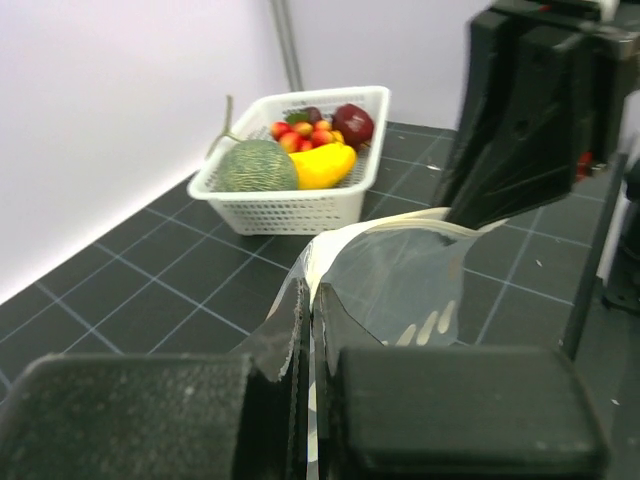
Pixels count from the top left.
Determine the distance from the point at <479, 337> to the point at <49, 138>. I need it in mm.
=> 672 millimetres.
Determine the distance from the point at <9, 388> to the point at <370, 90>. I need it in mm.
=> 695 millimetres.
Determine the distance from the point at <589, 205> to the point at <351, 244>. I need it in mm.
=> 529 millimetres.
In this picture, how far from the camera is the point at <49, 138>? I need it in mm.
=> 602 millimetres.
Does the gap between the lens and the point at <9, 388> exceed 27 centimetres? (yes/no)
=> Yes.
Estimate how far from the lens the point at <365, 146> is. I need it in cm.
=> 71.6 centimetres.
